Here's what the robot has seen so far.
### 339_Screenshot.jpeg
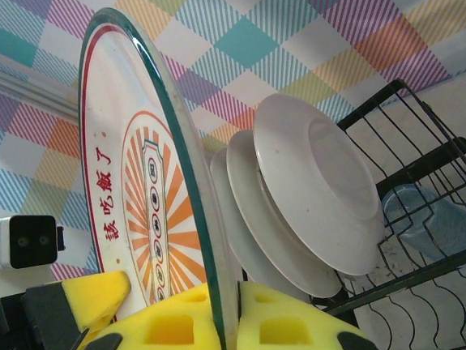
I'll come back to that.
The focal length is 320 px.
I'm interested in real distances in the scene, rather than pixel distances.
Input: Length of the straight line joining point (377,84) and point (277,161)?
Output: 19.0 in.
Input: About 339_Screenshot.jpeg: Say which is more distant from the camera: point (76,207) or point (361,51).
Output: Point (76,207).
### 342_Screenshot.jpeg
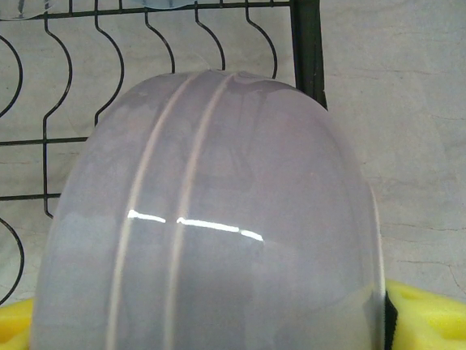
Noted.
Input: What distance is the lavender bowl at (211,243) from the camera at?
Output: 2.3 in.
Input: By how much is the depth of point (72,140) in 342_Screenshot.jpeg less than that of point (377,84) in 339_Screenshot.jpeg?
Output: 15.8 in.
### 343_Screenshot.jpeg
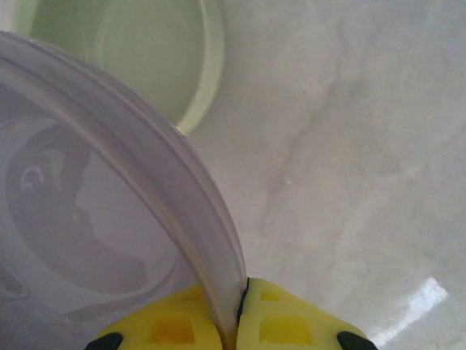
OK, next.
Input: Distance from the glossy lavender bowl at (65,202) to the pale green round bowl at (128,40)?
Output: 7.6 in.
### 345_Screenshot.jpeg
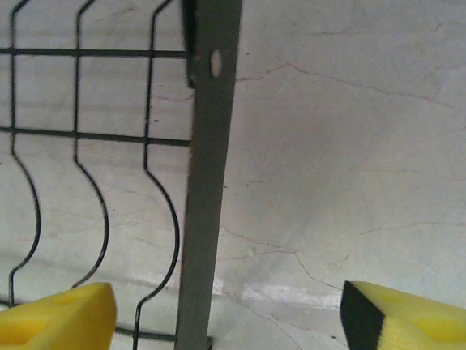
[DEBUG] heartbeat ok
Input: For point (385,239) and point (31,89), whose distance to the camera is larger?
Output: Point (31,89).
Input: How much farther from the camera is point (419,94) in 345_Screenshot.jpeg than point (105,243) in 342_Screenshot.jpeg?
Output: 2.9 in.
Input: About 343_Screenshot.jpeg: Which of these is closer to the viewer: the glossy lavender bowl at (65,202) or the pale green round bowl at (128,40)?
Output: The glossy lavender bowl.
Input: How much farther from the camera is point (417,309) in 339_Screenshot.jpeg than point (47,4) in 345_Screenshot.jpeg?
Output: 12.4 in.
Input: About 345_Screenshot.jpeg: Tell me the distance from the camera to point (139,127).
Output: 6.4 in.
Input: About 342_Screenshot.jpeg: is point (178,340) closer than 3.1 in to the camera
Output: Yes.
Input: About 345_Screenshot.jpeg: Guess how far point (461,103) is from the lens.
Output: 5.2 in.
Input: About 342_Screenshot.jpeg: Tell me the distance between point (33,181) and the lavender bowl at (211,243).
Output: 8.9 in.
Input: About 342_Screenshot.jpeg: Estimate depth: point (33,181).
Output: 9.1 in.
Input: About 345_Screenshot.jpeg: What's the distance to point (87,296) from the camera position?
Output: 3.1 in.
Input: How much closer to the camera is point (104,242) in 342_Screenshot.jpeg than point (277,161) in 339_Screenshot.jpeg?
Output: 8.0 in.
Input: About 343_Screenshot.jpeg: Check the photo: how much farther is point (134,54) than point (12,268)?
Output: 5.2 in.
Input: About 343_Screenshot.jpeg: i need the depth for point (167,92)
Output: 10.6 in.
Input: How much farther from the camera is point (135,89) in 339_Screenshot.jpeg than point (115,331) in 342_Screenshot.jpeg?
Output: 3.4 in.
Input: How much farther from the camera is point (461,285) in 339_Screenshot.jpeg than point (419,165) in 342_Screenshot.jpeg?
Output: 8.2 in.
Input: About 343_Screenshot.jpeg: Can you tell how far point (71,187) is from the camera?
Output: 4.8 in.
